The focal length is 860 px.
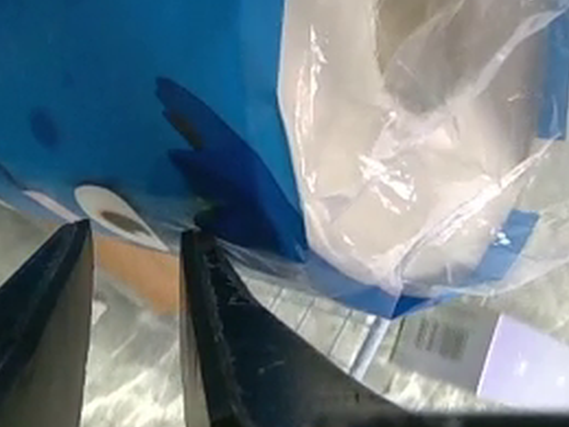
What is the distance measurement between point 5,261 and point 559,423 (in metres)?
0.098

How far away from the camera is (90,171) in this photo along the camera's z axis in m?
0.145

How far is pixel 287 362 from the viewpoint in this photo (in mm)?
90

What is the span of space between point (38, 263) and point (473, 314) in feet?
0.965

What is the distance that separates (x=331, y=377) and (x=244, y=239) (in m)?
0.055

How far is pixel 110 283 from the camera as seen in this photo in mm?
262

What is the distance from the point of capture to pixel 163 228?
149 mm

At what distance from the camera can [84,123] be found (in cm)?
13.8

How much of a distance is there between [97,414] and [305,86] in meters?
0.181

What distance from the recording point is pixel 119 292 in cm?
26.8

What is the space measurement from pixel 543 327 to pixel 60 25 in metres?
0.469

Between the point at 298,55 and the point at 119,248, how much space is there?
0.442ft

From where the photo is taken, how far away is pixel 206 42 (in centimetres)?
11.9

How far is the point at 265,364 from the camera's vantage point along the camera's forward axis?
8.9 cm

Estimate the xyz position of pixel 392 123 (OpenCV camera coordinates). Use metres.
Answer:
(0.017, -0.015, 0.142)

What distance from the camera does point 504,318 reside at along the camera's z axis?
0.394 m

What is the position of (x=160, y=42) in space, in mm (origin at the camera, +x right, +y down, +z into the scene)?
(-18, -25, 122)

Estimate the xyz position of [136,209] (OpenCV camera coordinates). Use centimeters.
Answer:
(-2.6, -0.1, 14.7)
